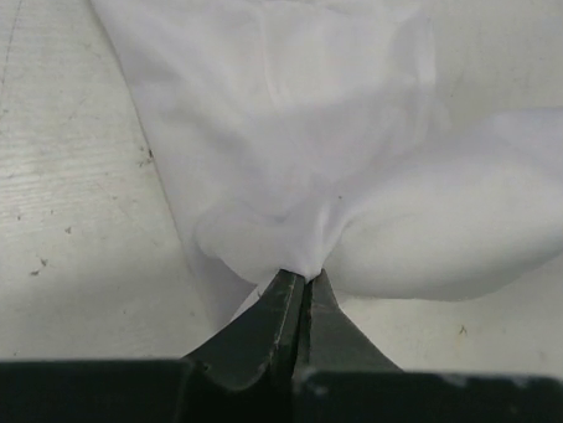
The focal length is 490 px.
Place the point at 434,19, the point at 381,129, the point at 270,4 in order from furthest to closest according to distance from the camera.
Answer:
the point at 434,19
the point at 381,129
the point at 270,4

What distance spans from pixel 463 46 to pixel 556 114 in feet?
0.682

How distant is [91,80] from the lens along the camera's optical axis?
27.2cm

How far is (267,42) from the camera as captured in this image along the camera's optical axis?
12.06 inches

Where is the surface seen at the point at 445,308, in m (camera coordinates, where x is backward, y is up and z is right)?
(-0.363, -0.074, 0.126)

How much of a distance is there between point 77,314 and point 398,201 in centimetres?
18.3

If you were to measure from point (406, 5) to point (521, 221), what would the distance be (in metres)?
0.240

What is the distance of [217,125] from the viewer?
0.287 meters

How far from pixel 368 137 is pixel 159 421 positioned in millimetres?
316

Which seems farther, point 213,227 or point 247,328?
point 213,227

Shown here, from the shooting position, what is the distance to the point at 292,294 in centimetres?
11.4

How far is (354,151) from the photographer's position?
0.329 m

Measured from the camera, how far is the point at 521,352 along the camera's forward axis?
0.395 m

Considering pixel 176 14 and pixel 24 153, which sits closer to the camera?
pixel 24 153

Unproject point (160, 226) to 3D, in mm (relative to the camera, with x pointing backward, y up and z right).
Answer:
(-282, -9, -68)

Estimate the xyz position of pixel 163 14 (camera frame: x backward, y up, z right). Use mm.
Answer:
(-280, 110, -66)

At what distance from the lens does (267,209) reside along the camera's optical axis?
0.295 metres

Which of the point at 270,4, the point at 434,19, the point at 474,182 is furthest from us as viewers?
the point at 434,19

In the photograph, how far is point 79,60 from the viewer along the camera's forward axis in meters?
0.270

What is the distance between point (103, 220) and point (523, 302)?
33.7 cm

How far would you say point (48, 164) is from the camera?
26.1cm

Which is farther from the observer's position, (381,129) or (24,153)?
(381,129)

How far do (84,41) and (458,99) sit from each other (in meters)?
0.270
